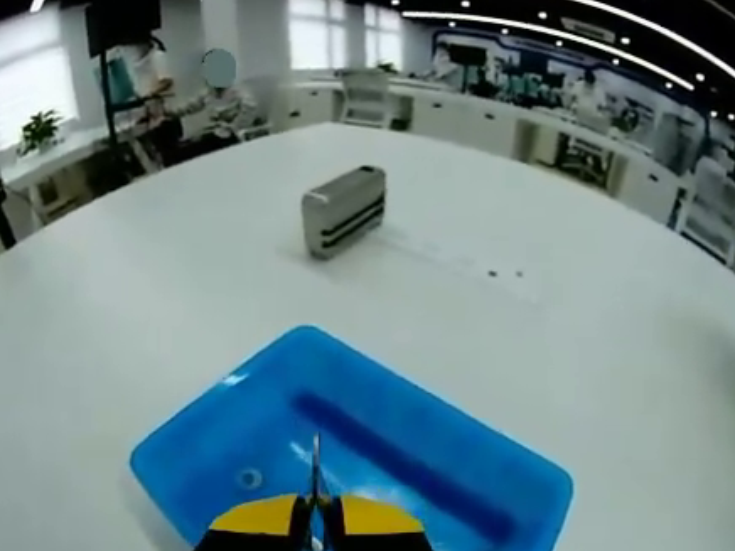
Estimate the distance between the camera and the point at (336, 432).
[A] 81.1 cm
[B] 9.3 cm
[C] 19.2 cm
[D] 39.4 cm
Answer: C
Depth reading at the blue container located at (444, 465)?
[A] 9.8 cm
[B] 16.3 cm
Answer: B
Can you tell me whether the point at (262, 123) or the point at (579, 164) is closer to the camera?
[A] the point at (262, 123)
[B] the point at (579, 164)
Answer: A
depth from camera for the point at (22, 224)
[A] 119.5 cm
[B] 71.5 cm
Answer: A
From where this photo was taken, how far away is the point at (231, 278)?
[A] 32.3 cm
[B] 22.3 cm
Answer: A
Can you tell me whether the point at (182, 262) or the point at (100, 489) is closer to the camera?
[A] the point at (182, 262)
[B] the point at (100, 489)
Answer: B
